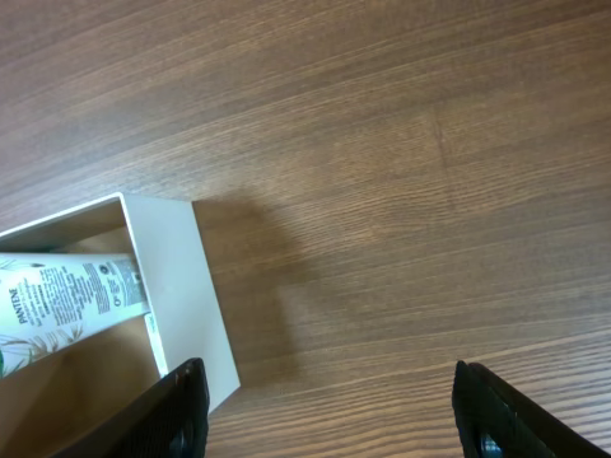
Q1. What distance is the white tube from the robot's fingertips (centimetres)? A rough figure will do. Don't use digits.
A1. twenty-three centimetres

